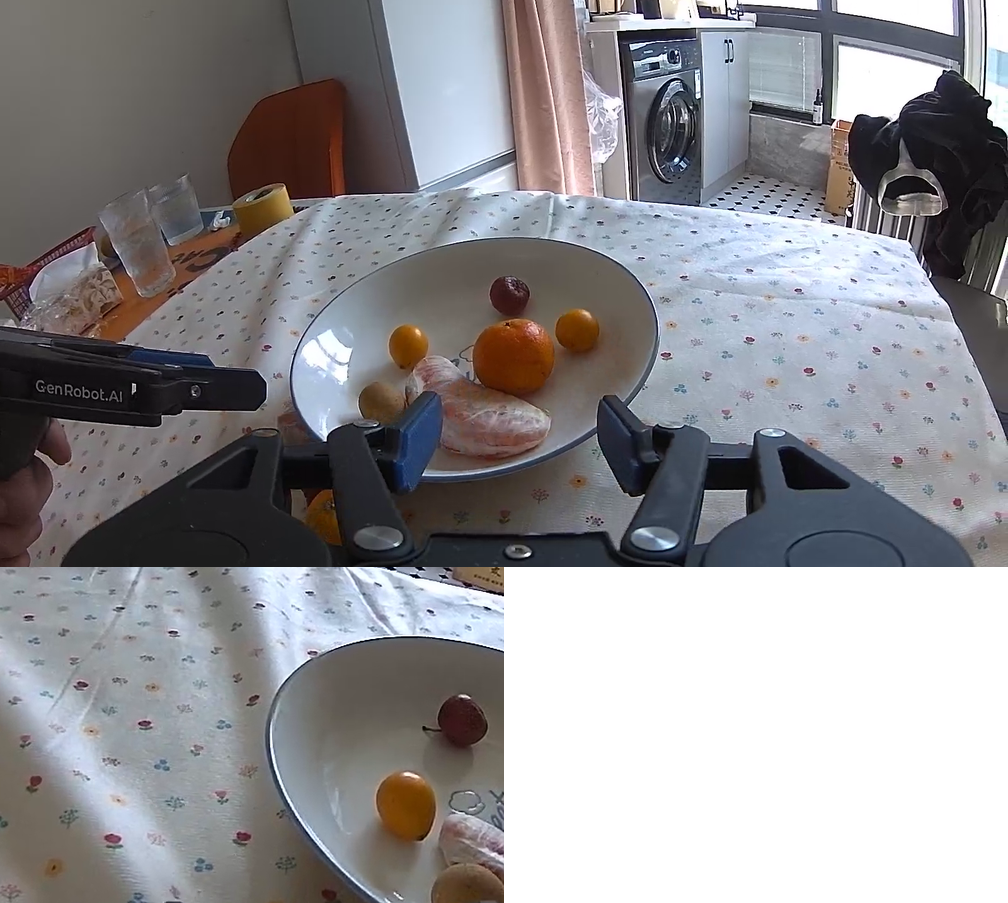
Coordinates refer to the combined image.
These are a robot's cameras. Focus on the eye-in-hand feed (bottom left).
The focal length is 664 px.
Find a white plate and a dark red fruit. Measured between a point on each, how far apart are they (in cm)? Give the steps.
White plate: pixel (342, 734), depth ≈ 29.3 cm
Dark red fruit: pixel (463, 718), depth ≈ 31.3 cm
Difference across the image ≈ 5.9 cm
Depth difference = 31.3 - 29.3 = 2.0 cm
Total distance = √(difference across the image² + depth difference²) = √(5.9² + 2.0²) = 6.2 cm
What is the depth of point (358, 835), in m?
0.260
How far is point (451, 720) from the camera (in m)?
0.314
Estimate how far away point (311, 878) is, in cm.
24.7
